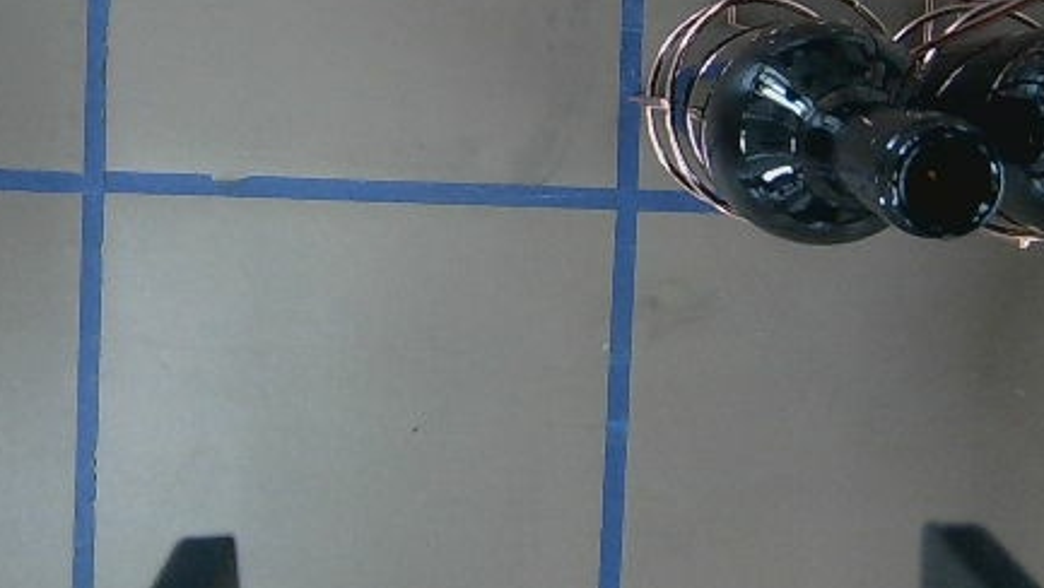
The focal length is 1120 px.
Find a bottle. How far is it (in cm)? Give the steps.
Position in the image: (808, 148)
Opposite edges: (830, 25), (843, 239)
Apparent size = sqrt((843 - 830)^2 + (239 - 25)^2) = 214 px
Real size: about 6.6 cm
Depth = focal length * real size / apparent size = 1120 * 6.6 / 214 = 34.5 cm
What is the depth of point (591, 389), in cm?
51.4
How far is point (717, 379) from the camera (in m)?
0.51
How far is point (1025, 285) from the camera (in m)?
0.51
